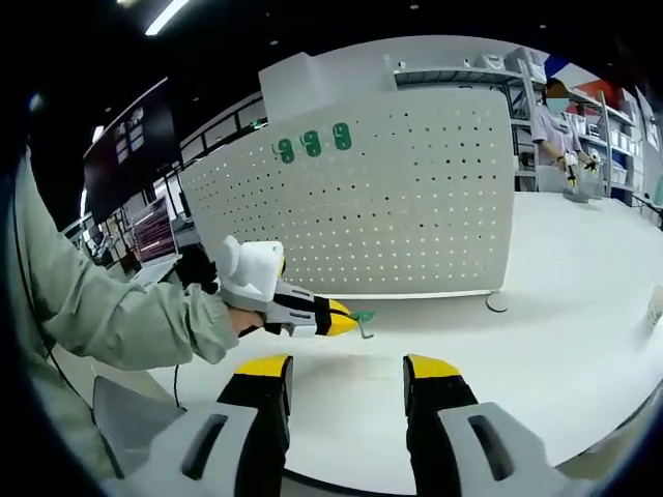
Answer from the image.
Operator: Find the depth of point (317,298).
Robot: 29.9 centimeters
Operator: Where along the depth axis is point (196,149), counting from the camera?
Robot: 354.5 centimeters
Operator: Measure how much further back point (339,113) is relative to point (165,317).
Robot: 11.0 centimeters
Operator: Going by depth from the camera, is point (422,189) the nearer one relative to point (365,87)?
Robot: yes
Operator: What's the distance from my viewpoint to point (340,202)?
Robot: 35.9 centimeters
